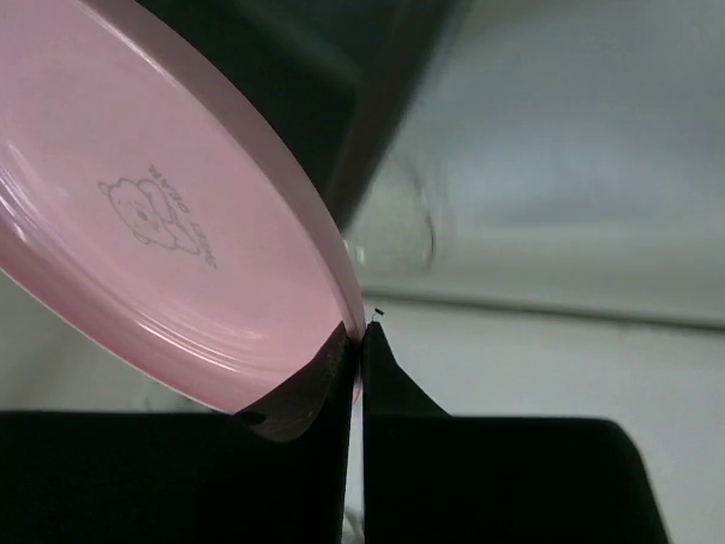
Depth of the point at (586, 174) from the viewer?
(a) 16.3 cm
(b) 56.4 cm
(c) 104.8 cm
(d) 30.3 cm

d

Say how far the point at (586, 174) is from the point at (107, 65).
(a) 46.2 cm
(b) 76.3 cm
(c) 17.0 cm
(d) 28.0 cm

d

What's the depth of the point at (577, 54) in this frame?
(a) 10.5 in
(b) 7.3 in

a

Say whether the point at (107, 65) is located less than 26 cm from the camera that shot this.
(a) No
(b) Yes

b

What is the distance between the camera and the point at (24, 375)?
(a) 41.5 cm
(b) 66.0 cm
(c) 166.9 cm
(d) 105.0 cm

b

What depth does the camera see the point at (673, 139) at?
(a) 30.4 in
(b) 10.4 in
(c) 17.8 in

b

